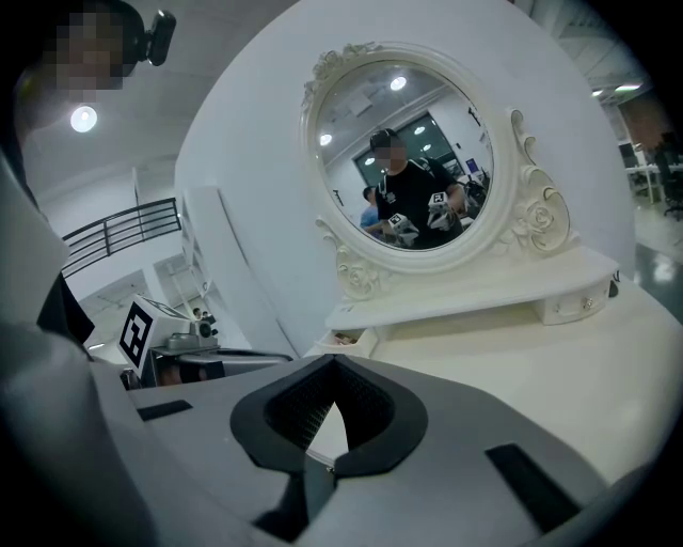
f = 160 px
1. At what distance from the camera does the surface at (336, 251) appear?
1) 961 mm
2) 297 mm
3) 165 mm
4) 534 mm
4
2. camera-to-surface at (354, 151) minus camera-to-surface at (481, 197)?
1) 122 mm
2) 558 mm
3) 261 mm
1
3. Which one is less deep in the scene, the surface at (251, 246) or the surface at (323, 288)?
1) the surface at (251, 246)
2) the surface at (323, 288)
2
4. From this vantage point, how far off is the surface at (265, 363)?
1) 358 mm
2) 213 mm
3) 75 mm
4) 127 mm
4
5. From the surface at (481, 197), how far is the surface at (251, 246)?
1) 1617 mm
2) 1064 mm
2
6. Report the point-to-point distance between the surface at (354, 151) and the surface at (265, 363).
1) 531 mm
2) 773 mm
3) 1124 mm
1
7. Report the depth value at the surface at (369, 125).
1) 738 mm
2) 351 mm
2
